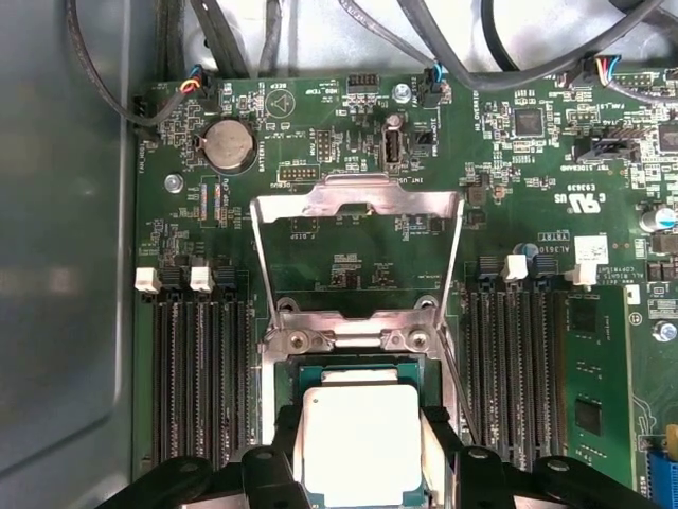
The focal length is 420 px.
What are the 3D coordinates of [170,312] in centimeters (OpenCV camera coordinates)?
(-6.5, 2.1, 16.5)

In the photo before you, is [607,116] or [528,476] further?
[607,116]

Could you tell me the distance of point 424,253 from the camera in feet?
0.55

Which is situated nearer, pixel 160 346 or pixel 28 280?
pixel 28 280

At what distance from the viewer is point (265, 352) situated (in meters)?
0.17

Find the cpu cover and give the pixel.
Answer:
[360, 198]

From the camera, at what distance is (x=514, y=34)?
0.19 metres

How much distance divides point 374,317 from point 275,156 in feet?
0.25

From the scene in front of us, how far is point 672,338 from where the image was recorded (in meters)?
0.16

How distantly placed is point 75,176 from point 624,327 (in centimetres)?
18.5

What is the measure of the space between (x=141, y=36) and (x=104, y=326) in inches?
4.85

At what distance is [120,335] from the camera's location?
162mm

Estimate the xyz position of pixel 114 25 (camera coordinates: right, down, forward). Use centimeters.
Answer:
(-8.6, -9.1, 16.2)

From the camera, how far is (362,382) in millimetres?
155

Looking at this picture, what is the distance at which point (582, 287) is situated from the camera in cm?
14.9

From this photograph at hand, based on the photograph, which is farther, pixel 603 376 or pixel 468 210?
pixel 468 210

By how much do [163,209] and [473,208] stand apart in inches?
4.96

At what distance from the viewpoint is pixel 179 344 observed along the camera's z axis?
16.5cm
